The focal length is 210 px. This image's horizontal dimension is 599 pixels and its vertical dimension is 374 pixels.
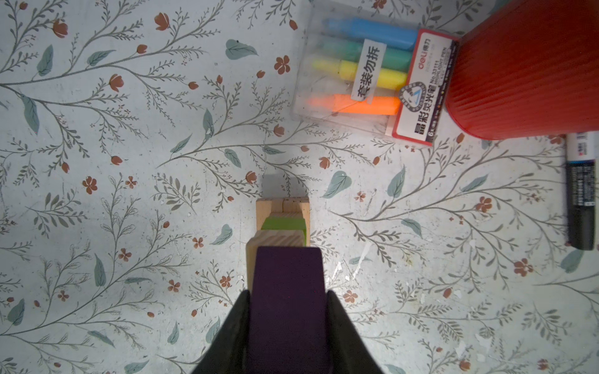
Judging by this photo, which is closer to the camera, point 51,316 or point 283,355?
point 283,355

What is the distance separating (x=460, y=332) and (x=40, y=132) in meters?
0.491

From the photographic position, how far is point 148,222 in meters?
0.227

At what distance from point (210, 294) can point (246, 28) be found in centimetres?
26.2

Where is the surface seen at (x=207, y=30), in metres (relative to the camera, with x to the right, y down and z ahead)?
(-0.081, -0.142, 0.209)

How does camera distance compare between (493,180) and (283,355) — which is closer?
(283,355)

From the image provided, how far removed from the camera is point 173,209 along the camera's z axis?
22.5 centimetres

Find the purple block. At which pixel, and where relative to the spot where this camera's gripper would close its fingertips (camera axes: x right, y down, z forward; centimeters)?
(287, 275), offset (0.0, -1.5, -0.8)

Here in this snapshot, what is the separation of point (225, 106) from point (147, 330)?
249 millimetres

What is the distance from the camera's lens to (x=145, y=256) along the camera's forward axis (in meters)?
0.230

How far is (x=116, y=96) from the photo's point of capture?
0.217 meters

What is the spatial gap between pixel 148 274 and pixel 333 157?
23.3 centimetres

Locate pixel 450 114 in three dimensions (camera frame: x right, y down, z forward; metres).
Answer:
(0.159, -0.062, 0.206)

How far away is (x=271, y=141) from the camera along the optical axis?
0.708 feet

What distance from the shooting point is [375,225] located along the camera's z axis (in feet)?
0.719

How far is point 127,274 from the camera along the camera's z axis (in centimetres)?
23.2

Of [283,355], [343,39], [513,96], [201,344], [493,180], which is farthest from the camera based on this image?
[201,344]

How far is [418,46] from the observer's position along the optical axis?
187mm
